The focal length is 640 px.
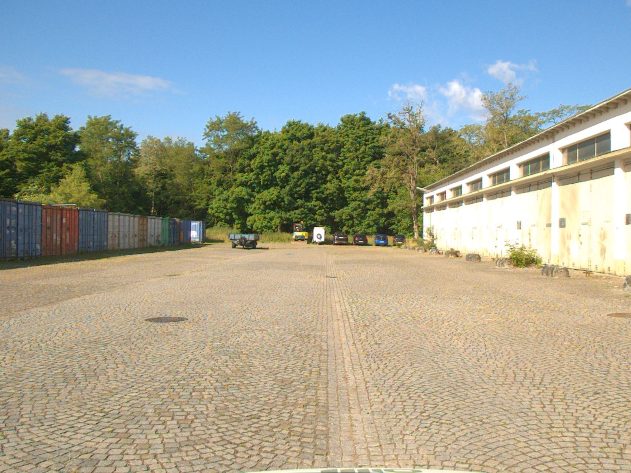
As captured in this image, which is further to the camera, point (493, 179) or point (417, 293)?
point (493, 179)

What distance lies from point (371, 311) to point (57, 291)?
8.83m

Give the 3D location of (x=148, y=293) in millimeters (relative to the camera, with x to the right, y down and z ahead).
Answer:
(-4246, 1375, 16380)

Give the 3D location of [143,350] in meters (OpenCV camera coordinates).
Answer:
(-2.16, 1.37, 8.11)

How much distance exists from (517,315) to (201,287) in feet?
30.8

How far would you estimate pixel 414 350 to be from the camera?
27.2ft

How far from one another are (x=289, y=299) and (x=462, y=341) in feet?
21.8

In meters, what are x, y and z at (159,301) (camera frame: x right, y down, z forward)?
(-3.42, 1.35, 14.12)

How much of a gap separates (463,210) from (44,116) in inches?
2120

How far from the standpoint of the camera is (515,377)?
262 inches

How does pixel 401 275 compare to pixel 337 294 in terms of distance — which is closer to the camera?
pixel 337 294

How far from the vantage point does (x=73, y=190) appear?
174ft

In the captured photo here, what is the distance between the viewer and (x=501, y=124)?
6827 cm

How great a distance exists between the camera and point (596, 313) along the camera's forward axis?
11367 millimetres

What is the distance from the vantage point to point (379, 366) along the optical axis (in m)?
7.48

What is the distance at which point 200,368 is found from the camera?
280 inches

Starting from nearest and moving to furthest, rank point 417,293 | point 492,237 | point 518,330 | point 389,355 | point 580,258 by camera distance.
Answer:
point 389,355
point 518,330
point 417,293
point 580,258
point 492,237

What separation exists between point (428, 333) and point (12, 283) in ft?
44.1

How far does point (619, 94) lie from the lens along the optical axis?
20143mm

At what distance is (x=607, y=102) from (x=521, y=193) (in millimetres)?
11223

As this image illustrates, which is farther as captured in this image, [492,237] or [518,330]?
[492,237]

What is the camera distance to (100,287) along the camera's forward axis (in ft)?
59.8

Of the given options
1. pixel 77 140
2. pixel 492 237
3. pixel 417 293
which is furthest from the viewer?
pixel 77 140
